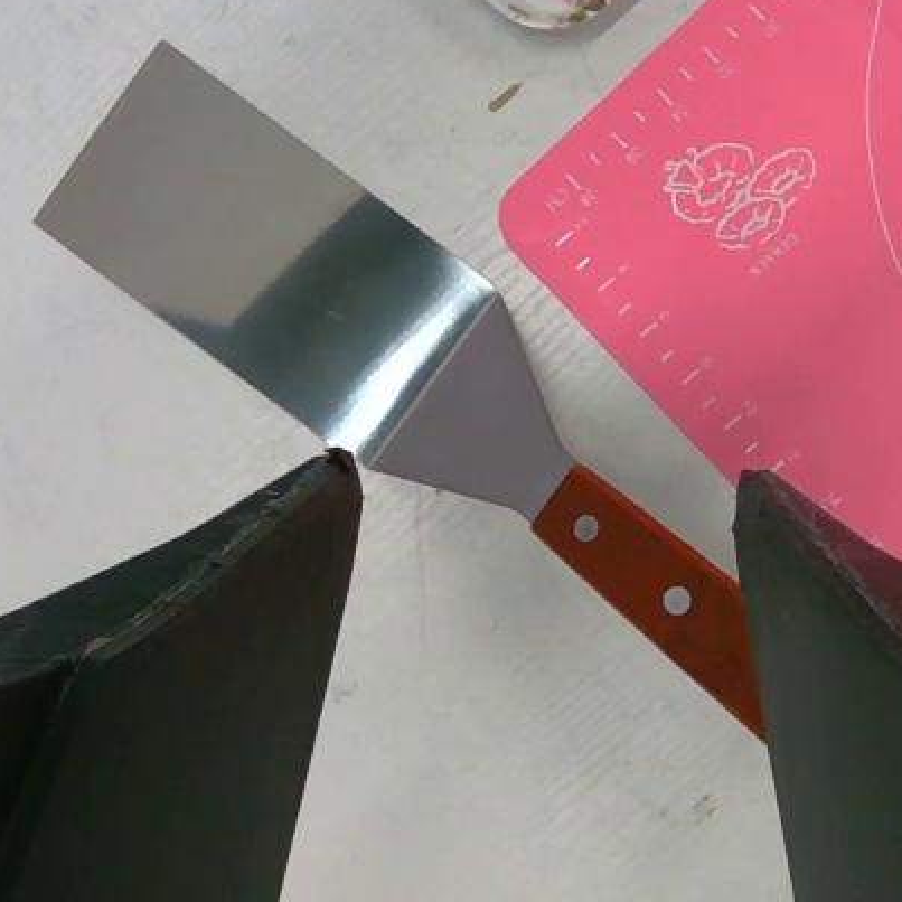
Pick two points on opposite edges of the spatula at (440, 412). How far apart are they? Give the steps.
Real size ≈ 5.9 cm
Edges: (396, 473), (509, 320)
Apparent size = √((509 - 396)² + (473 - 320)²) = 190 px
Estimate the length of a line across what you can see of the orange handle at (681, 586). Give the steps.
Real size ≈ 2.3 cm
Edges: (642, 629), (705, 560)
Apparent size = √((705 - 642)² + (629 - 560)²) = 93 px
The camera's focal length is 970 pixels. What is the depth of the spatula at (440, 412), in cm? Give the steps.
Depth = focal length · real size / apparent size = 970 · 5.9 / 190 = 30.1 cm
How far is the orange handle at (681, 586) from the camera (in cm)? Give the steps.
Depth = focal length · real size / apparent size = 970 · 2.3 / 93 = 24.0 cm
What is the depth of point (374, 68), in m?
0.301
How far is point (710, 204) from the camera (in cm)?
29.9
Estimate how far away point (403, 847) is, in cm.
30.7
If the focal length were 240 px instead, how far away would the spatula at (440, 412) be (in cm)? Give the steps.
Depth = focal length · real size / apparent size = 240 · 5.9 / 190 = 7.5 cm
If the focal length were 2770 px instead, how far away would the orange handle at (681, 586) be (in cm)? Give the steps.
Depth = focal length · real size / apparent size = 2770 · 2.3 / 93 = 68.5 cm
